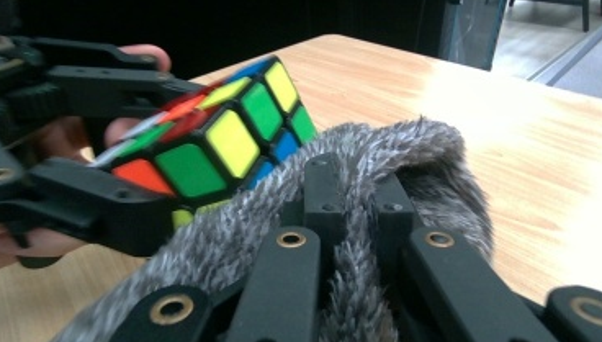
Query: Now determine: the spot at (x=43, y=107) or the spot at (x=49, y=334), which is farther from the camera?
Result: That's the spot at (x=49, y=334).
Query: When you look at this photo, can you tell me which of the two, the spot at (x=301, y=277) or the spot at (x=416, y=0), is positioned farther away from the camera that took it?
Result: Probably the spot at (x=416, y=0).
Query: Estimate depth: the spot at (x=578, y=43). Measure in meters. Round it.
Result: 2.23 metres.
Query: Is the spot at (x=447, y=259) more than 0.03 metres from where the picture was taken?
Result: Yes
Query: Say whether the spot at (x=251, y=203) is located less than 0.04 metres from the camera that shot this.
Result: No
